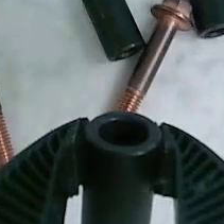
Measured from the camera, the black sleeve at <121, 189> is 123 mm away.
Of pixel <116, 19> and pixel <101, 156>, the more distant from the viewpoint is pixel <116, 19>.
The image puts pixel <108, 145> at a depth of 119 mm.
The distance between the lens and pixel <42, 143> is 120 mm.
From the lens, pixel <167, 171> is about 122 mm away.
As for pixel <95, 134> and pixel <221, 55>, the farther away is pixel <221, 55>.
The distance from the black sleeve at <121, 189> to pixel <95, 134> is 15 mm.
